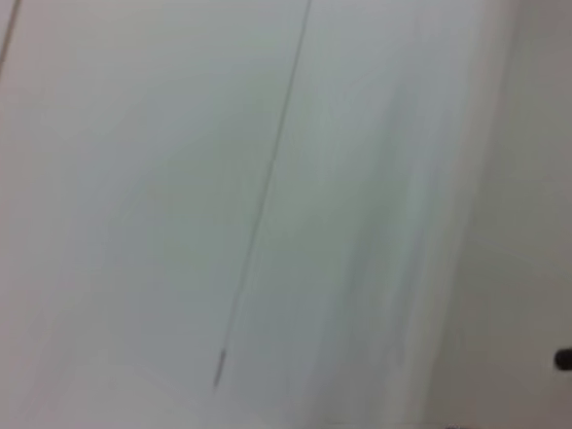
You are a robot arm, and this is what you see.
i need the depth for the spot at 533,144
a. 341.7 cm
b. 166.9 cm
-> b
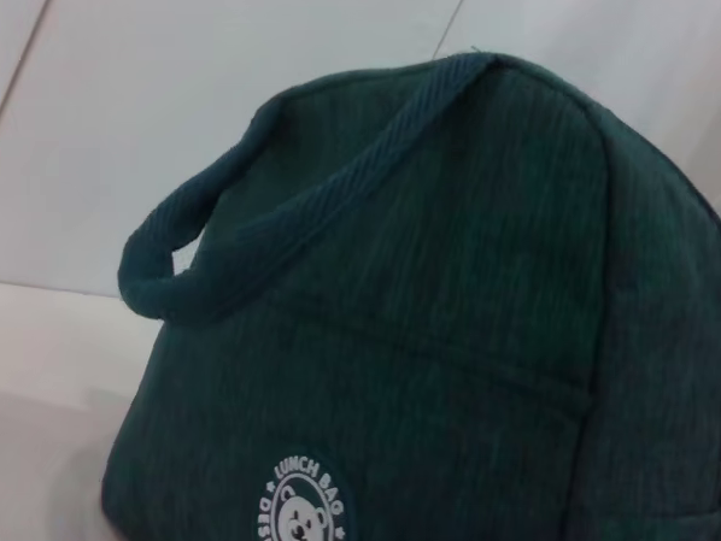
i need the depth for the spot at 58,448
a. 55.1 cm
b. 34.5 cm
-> b
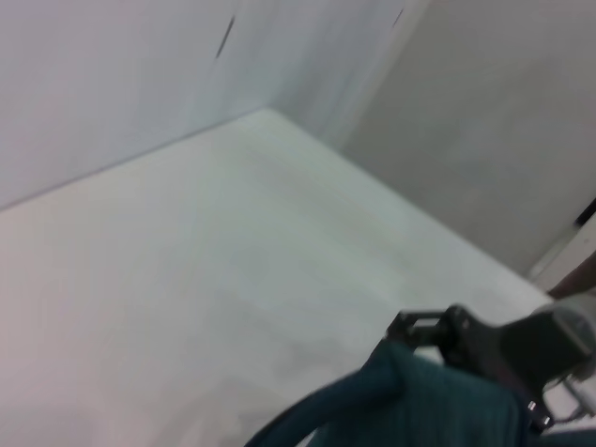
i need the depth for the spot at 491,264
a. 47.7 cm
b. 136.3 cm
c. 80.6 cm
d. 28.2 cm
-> c
